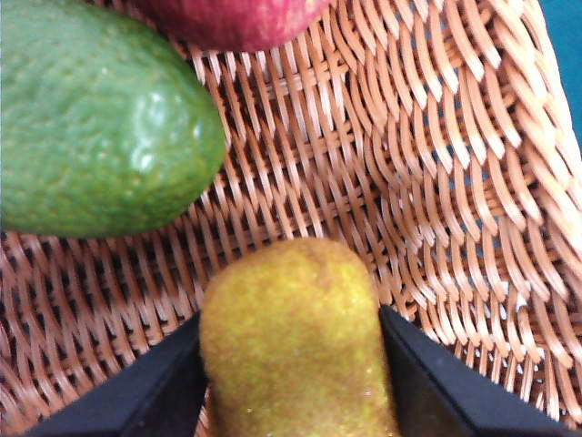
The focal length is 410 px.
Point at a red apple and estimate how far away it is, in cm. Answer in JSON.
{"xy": [221, 25], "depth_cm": 9.4}
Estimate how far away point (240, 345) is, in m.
0.092
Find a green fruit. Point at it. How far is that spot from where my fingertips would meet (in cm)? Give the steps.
Where the fingertips would meet: at (301, 318), depth ≈ 12.3 cm
Green fruit: at (296, 366), depth ≈ 9.1 cm
Ahead = object depth − fingertip depth = 9.1 − 12.3 = -3.2 cm
Right of the fingertips ≈ -0.1 cm
Down from the fingertips ≈ 0.3 cm
Total distance = √(ahead² + right² + down²) = √((-3.2)² + (-0.1)² + 0.3²) = 3.2 cm
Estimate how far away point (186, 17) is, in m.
0.095
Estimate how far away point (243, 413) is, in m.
0.090
